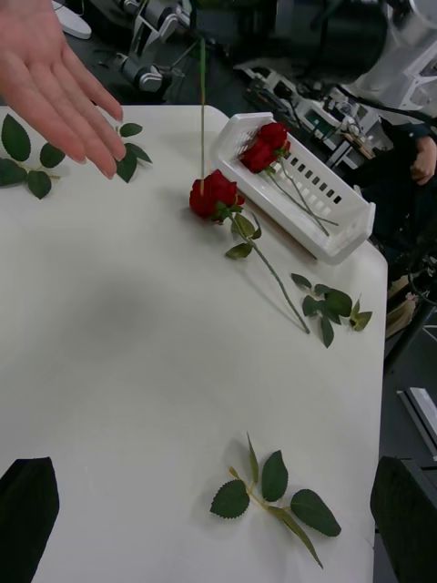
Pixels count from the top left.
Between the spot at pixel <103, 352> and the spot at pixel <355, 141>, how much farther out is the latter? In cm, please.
240.1

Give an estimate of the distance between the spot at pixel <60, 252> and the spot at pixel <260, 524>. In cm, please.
34.6

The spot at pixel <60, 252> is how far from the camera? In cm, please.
40.1

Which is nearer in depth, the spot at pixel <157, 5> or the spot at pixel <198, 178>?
spot at pixel <198, 178>

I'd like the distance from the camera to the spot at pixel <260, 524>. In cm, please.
32.7

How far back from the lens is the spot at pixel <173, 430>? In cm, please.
33.9

